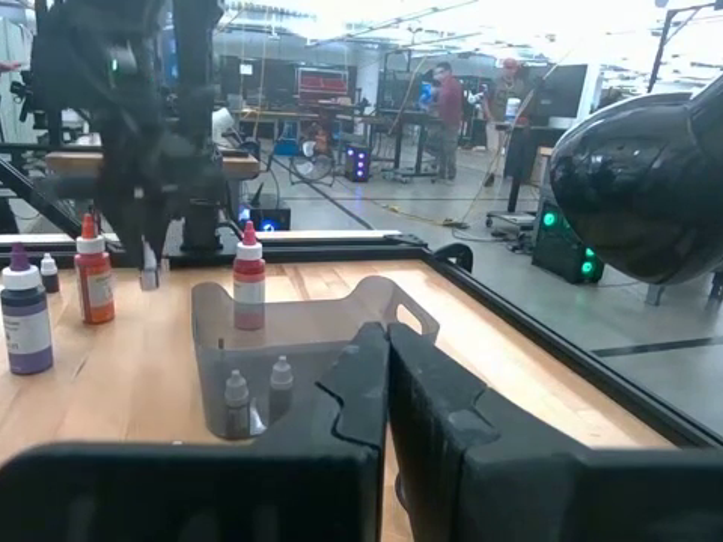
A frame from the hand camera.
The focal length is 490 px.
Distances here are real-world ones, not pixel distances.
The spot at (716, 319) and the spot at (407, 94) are 3.05 m apart.
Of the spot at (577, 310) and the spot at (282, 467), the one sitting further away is the spot at (577, 310).
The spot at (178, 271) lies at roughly 0.71 m from the camera.
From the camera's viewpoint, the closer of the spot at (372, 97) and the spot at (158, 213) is the spot at (158, 213).
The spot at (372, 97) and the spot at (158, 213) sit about 4.42 m from each other.
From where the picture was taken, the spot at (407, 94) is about 4.59 m away.
